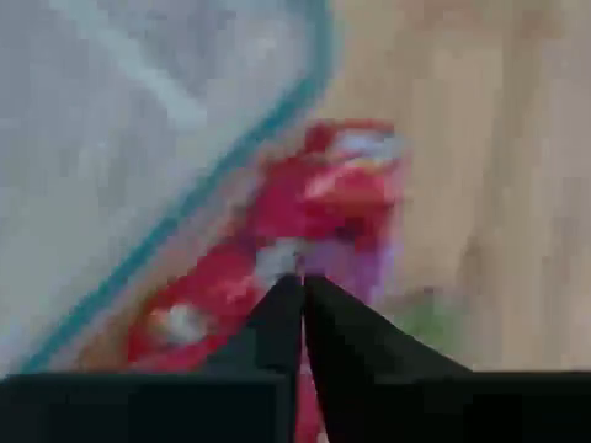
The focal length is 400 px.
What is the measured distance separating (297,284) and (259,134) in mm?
103

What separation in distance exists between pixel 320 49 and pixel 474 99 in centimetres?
7.6

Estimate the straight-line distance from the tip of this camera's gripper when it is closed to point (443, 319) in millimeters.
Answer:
104

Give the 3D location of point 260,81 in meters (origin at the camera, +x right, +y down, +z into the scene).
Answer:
(-0.017, -0.064, 0.184)

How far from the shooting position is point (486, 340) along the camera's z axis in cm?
18.9

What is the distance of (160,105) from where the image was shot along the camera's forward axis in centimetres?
17.9

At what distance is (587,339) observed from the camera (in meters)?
0.19

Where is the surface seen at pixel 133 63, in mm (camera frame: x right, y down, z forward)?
(-75, -73, 179)

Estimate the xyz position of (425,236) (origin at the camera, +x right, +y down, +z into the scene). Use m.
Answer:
(0.059, 0.007, 0.188)

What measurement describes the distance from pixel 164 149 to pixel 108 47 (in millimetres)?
54

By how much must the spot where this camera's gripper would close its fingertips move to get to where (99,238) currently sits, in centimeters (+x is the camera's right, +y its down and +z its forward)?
(-9.2, -1.3, 6.5)

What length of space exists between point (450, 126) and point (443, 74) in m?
0.03

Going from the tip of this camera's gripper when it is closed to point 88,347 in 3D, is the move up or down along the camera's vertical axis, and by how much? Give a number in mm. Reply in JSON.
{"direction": "down", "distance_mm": 37}

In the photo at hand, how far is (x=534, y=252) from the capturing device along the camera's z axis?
0.19 m

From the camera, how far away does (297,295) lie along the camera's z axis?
89mm

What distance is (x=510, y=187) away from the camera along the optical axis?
19.3 centimetres

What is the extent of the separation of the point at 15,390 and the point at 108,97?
17.3 centimetres

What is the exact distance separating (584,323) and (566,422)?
19.3 centimetres

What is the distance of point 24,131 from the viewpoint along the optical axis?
6.82 inches

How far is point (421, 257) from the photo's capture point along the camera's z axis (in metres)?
0.19

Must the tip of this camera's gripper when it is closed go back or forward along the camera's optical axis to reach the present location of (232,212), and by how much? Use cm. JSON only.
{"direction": "forward", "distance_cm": 7.0}

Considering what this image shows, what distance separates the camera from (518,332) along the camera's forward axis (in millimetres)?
190
